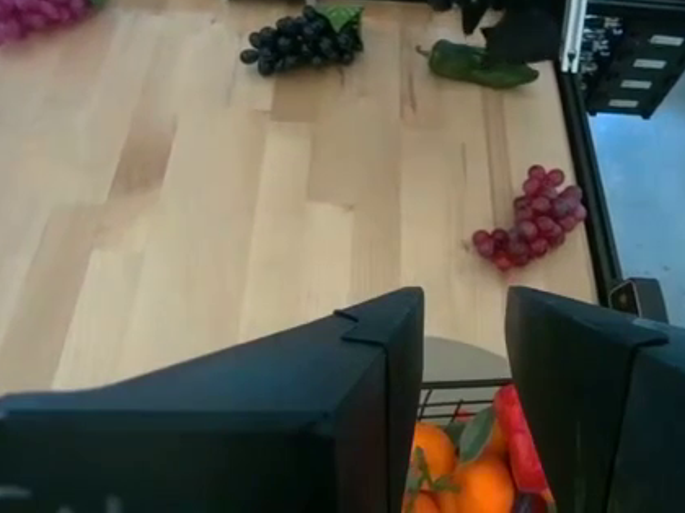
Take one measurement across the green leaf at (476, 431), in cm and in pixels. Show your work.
Actual size ≈ 3.4 cm
Endpoints: (467, 461), (484, 409)
Size in pixels = √((484 − 467)² + (461 − 409)²) = 55 px
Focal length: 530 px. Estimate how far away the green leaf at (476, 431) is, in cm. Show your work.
Distance = focal length × actual size ÷ size in pixels = 530 × 3.4 ÷ 55 = 32.8 cm
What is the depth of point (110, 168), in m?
0.526
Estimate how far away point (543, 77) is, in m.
0.668
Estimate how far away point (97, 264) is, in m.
0.476
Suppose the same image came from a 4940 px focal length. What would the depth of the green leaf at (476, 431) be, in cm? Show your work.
Distance = focal length × actual size ÷ size in pixels = 4940 × 3.4 ÷ 55 = 305.4 cm
